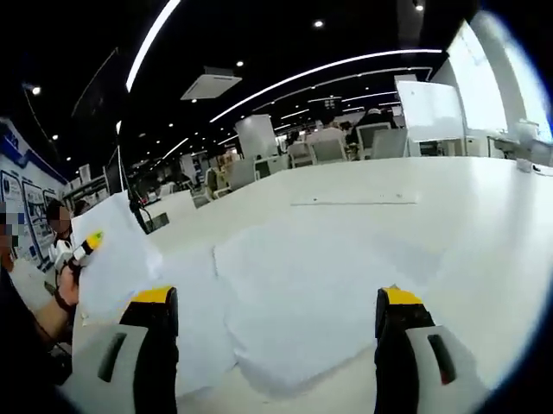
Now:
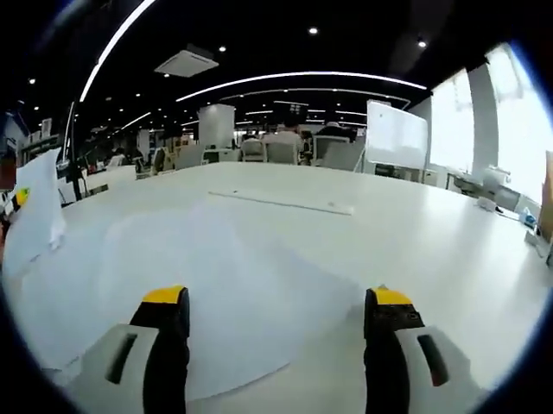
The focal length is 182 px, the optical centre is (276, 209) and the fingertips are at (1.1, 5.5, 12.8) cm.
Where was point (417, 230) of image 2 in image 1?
[473, 207]
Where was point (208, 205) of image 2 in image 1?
[293, 215]
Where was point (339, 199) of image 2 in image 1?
[402, 189]
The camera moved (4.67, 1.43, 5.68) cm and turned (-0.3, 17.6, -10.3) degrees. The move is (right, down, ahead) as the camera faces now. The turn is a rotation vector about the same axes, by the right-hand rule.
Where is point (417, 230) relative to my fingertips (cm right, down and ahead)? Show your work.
Same point in image 1: (473, 207)
Lens distortion: too large to triangulate
Depth by eye ≈ 22.2 cm
Right of the camera ≈ 22.1 cm
Down from the camera ≈ 3.4 cm
From the fingertips = (right, down, depth) − fingertips = (22.1, 3.4, 22.2) − (1.1, 5.5, 12.8) = (21.0, -2.1, 9.4) cm
Would the fingertips close on that exact spot? no
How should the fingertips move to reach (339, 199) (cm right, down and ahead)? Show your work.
Same point in image 1: (402, 189)
Lens distortion: too large to triangulate
Depth by eye ≈ 35.8 cm
Right of the camera ≈ 12.8 cm
Down from the camera ≈ -2.0 cm
From the fingertips = (right, down, depth) − fingertips = (12.8, -2.0, 35.8) − (1.1, 5.5, 12.8) = (11.7, -7.5, 23.0) cm
Would the fingertips close on that exact spot? no
